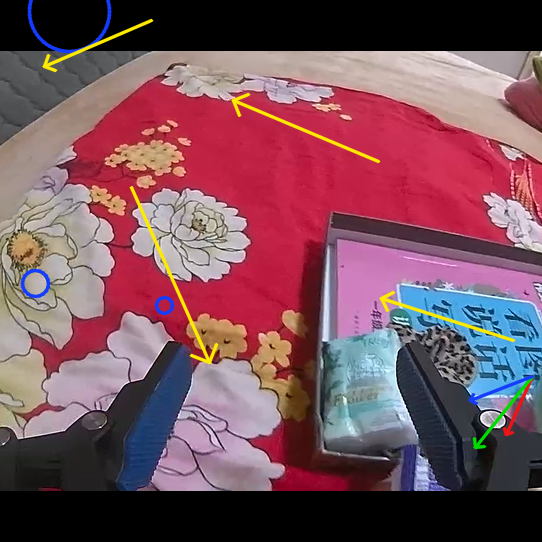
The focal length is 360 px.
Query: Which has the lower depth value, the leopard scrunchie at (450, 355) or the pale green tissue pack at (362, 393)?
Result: the pale green tissue pack
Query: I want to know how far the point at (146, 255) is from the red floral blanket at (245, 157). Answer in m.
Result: 0.183 metres
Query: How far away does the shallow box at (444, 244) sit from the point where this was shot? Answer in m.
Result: 0.335 metres
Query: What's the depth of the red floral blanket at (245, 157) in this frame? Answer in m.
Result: 0.401 metres
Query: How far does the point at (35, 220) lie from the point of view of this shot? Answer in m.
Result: 0.273 metres
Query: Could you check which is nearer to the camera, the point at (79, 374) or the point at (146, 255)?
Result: the point at (79, 374)
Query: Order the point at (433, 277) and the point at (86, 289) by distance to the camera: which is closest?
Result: the point at (86, 289)
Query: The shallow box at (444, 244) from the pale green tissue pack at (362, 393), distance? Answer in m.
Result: 0.213 metres
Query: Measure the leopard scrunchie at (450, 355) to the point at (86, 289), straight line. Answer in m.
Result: 0.276 metres
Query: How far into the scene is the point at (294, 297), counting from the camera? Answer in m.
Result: 0.284 metres
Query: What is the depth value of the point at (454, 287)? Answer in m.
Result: 0.315 metres
